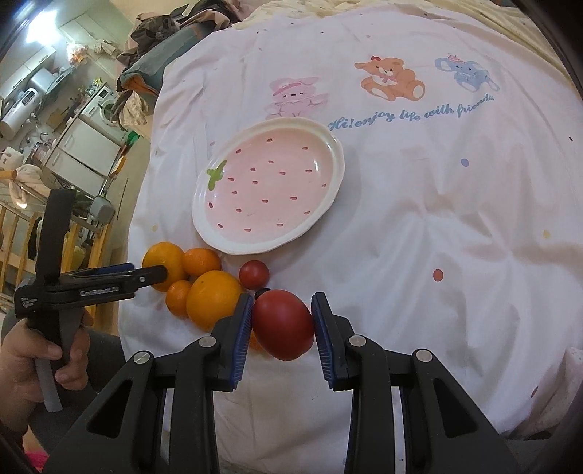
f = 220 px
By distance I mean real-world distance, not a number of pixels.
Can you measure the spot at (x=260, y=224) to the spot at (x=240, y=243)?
3.6 cm.
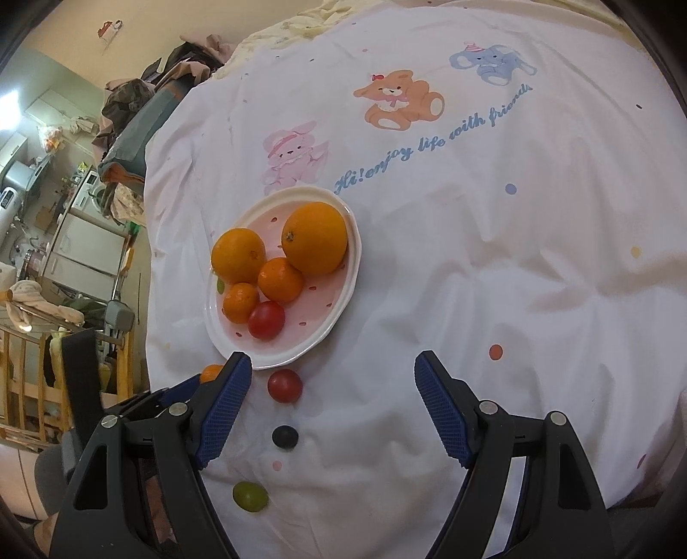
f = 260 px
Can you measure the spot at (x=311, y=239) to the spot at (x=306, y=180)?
12.7 cm.
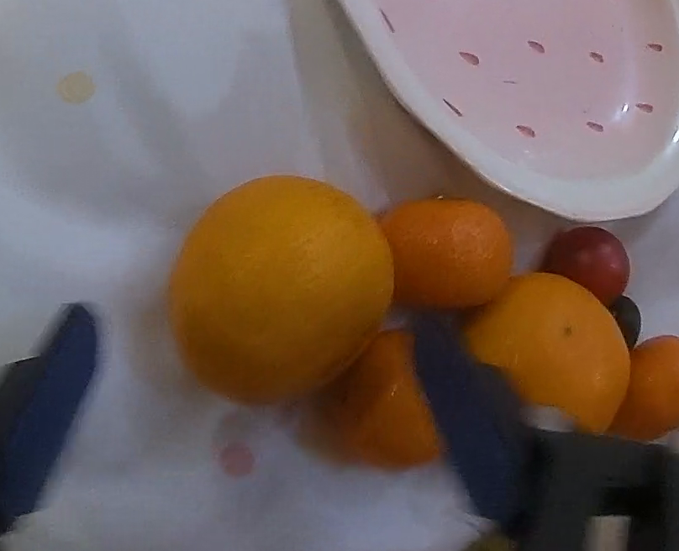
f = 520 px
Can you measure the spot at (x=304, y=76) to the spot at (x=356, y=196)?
4.2 cm.
